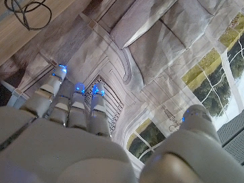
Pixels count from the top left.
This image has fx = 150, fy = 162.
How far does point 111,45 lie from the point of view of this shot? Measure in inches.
The estimated depth of point 111,45 from the camera is 20.4 in.
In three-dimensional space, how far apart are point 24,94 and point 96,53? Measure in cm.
The distance separating point 24,94 and point 96,53 is roughly 29.6 cm.
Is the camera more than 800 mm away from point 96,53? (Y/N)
N
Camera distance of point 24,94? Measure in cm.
Measured from the camera, point 24,94 is 49.5 cm away.
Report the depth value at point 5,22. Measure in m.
From the lens, point 5,22 is about 0.271 m away.
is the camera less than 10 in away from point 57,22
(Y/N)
N
